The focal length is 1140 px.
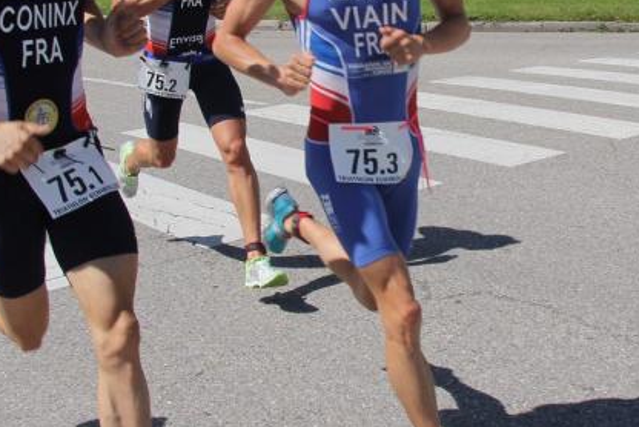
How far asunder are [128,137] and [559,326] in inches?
249

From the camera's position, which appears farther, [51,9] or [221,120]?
[221,120]

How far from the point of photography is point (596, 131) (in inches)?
365

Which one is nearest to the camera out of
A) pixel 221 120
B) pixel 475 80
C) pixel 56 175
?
pixel 56 175

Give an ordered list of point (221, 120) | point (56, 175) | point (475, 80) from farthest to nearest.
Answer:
point (475, 80) → point (221, 120) → point (56, 175)

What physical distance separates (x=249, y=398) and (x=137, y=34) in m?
1.48

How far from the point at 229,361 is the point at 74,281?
4.97 feet

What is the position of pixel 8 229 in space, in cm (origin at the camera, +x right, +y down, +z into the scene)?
(-94, 5, 355)

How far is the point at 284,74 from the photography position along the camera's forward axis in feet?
11.7

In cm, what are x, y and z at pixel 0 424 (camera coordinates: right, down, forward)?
(-117, 77, 436)

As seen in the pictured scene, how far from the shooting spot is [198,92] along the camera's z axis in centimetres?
623

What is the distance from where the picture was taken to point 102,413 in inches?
131

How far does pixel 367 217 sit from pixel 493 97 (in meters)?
7.98

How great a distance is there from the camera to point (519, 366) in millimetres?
4564

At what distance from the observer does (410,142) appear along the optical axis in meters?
3.74

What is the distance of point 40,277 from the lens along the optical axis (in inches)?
146

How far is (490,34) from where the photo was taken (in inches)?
732

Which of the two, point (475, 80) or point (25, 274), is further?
point (475, 80)

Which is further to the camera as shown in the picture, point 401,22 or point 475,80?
point 475,80

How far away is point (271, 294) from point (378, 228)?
7.17ft

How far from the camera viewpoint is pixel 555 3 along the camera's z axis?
20.9 m

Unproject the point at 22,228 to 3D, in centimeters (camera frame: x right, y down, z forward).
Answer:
(-90, 4, 356)

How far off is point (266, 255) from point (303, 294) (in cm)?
28
